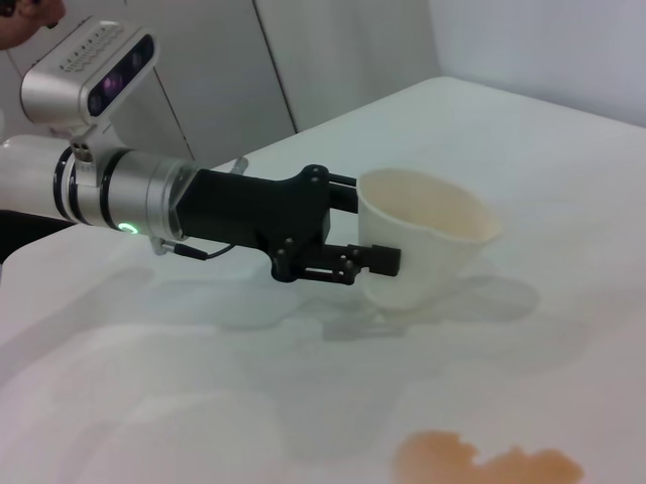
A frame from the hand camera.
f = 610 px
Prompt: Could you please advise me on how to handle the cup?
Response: Grip it gently but firmly by its sides, and keep it upright if there is anything inside.

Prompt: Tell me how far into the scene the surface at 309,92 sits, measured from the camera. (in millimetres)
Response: About 1660 millimeters.

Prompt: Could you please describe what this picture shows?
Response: A robot arm with a black gripper and a camera mounted on it is holding a tilted, cream-coloured cup over a white surface with an orange-brown patch at the bottom of the view.

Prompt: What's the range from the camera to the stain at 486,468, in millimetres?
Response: About 313 millimeters.

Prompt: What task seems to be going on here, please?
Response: The robot arm seems to be picking up or moving a cup on a white table.

